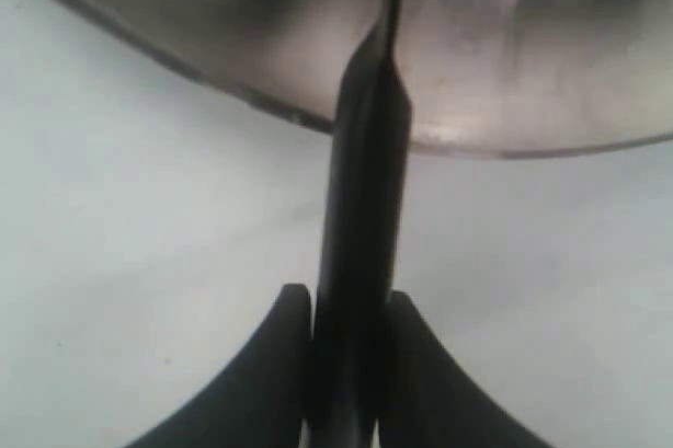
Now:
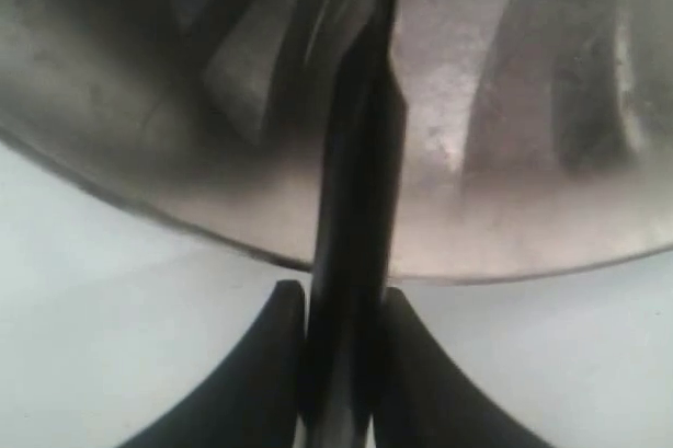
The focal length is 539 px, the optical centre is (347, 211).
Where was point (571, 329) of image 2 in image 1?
[618, 220]
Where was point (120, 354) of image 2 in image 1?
[117, 255]
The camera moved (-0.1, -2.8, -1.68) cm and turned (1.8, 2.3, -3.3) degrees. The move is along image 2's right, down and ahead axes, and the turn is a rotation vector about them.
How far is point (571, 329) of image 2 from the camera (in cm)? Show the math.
Same point in image 1: (618, 220)
Lens distortion: small
Corrected for the turn = (618, 220) rotated by (-1.8, -2.3, 3.3) degrees = (590, 251)
Shift in y = 251 − 329 = -78 px
Pixels from centre = 251 − 211 = 40 px
Depth = (focal length × move down − pixels from centre × move ahead) / shift = (539 × (-2.8) − 40 × (-1.68)) / (-78) = (-1509.2 − (-67.2)) / (-78) = -1442 / (-78) = 18.5 cm
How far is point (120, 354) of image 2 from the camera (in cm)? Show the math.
Same point in image 1: (117, 255)
Lens distortion: small
Corrected for the turn = (117, 255) rotated by (-1.8, -2.3, 3.3) degrees = (88, 259)
Shift in y = 259 − 354 = -95 px
Pixels from centre = 259 − 211 = 48 px
Depth = (focal length × move down − pixels from centre × move ahead) / shift = (539 × (-2.8) − 48 × (-1.68)) / (-95) = (-1509.2 − (-80.64)) / (-95) = -1428.56 / (-95) = 15.0 cm
